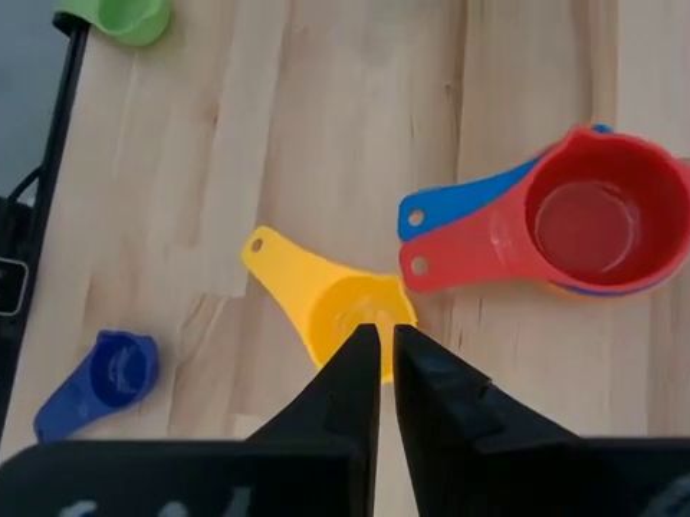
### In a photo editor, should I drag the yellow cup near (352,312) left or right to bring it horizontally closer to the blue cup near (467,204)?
Right.

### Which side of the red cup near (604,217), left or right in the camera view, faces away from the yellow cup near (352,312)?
Right.

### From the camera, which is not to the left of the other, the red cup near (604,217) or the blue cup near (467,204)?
The red cup.

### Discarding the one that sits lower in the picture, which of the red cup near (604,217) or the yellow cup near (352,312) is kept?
The red cup.

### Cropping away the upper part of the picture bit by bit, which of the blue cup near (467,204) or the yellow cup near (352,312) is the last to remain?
The yellow cup.

